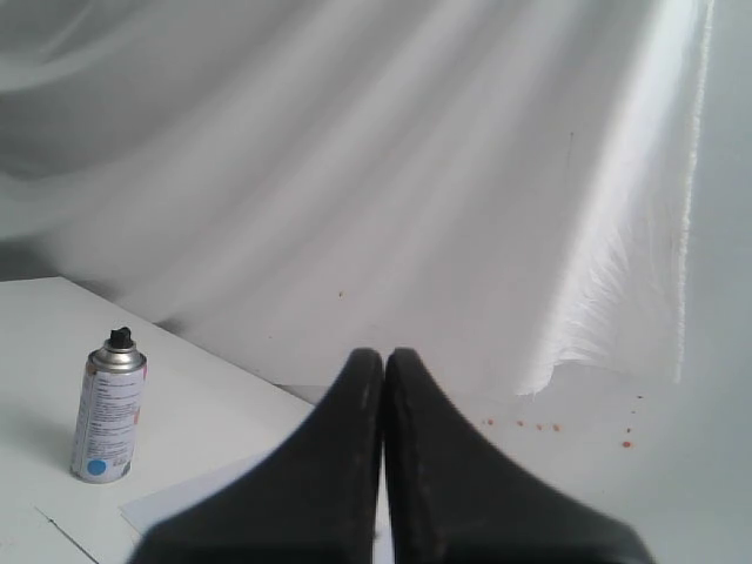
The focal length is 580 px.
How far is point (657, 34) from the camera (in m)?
0.586
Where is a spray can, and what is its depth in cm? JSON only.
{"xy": [115, 367], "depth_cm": 58.4}
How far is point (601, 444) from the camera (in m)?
0.688
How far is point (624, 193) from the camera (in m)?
0.630
